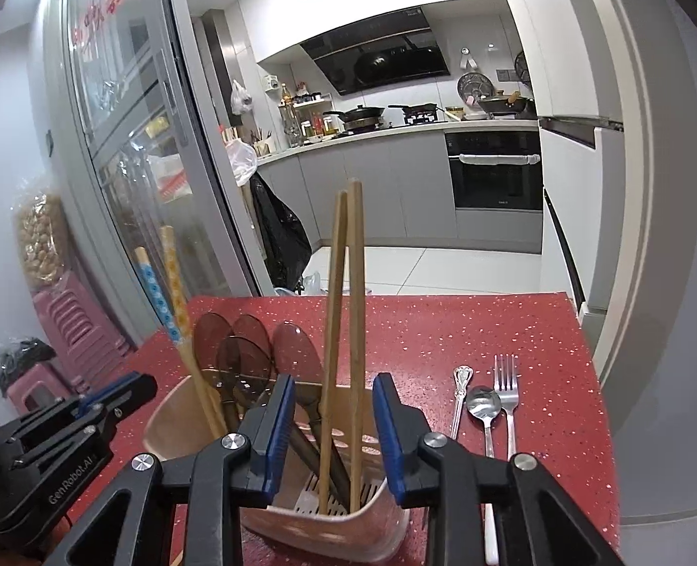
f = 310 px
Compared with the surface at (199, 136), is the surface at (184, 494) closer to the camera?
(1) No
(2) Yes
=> 2
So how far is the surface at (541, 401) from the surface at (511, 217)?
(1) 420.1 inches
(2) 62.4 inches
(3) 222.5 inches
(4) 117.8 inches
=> 2
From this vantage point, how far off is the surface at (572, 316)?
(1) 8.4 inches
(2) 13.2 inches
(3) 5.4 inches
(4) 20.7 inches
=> 2
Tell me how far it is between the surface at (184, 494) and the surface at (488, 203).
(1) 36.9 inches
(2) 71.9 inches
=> 2
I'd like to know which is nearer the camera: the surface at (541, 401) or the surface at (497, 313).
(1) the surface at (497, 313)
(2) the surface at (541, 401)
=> 2
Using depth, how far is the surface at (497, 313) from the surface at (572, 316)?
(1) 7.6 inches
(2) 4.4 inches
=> 2
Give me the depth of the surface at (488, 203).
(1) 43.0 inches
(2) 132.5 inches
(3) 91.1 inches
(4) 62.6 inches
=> 4
